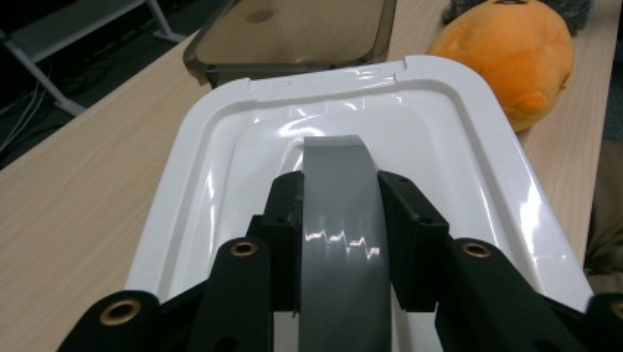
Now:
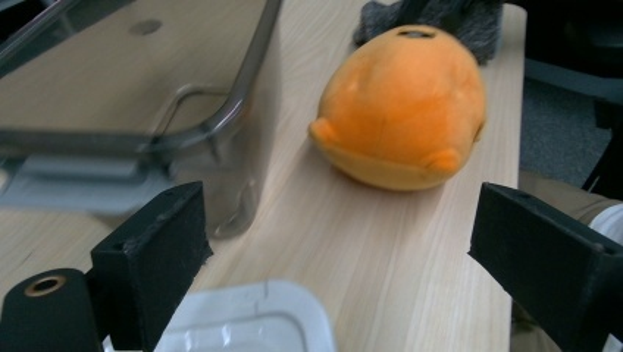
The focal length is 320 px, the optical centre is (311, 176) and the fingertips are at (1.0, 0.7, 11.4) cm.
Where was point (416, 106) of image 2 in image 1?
[510, 57]
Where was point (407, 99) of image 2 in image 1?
[502, 52]
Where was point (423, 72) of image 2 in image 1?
[516, 31]
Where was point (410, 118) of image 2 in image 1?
[504, 67]
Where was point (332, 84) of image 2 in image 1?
[434, 47]
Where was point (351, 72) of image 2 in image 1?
[451, 36]
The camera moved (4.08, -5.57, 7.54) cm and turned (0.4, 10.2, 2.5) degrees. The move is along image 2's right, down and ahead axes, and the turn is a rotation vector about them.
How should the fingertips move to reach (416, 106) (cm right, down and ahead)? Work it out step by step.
Match in image 1: (510, 57)
Lens distortion: small
With the camera's turn undone = (510, 57) rotated by (-0.4, -10.2, -2.5) degrees = (433, 63)
Parallax in y = 63 − 106 = -43 px
Pixels from centre = 63 − 176 = -113 px
Depth = (focal length × move down − pixels from centre × move ahead) / parallax = (320 × (-5.57) − (-113) × 7.54) / (-43) = (-1782.4 − (-852.02)) / (-43) = -930.38 / (-43) = 21.6 cm
Right of the camera = (x − centre x) × depth / focal length = (416 − 311) × 21.6 / 320 = 7.1 cm
Down from the camera = (y − centre y) × depth / focal length = (106 − 176) × 21.6 / 320 = -4.7 cm
From the fingertips = (right, down, depth) − fingertips = (7.1, -4.7, 21.6) − (1.0, 0.7, 11.4) = (6.1, -5.4, 10.2) cm
Between the fingers? no
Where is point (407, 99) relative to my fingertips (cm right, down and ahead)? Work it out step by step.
Match in image 1: (502, 52)
Lens distortion: small
With the camera's turn undone = (502, 52) rotated by (-0.4, -10.2, -2.5) degrees = (426, 58)
Parallax in y = 58 − 99 = -41 px
Pixels from centre = 58 − 176 = -118 px
Depth = (focal length × move down − pixels from centre × move ahead) / parallax = (320 × (-5.57) − (-118) × 7.54) / (-41) = (-1782.4 − (-889.72)) / (-41) = -892.68 / (-41) = 21.8 cm
Right of the camera = (x − centre x) × depth / focal length = (407 − 311) × 21.8 / 320 = 6.5 cm
Down from the camera = (y − centre y) × depth / focal length = (99 − 176) × 21.8 / 320 = -5.2 cm
From the fingertips = (right, down, depth) − fingertips = (6.5, -5.2, 21.8) − (1.0, 0.7, 11.4) = (5.5, -5.9, 10.4) cm
Between the fingers? no
